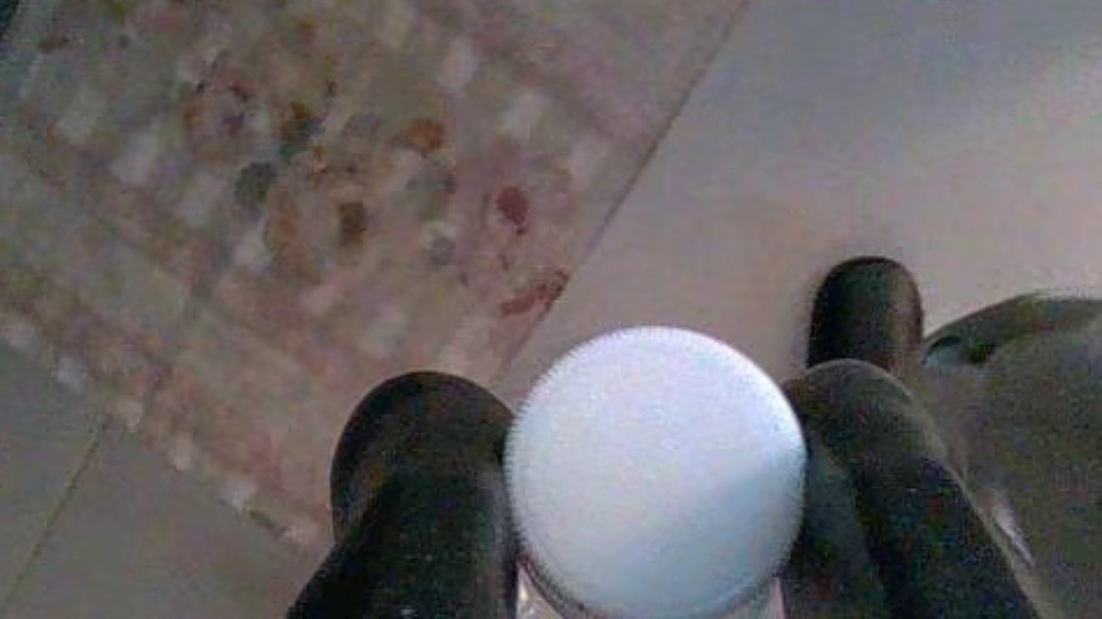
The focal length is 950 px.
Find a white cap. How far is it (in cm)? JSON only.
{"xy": [652, 475], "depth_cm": 8.3}
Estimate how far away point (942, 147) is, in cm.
59.0
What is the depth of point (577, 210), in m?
0.628
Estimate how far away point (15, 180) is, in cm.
67.2
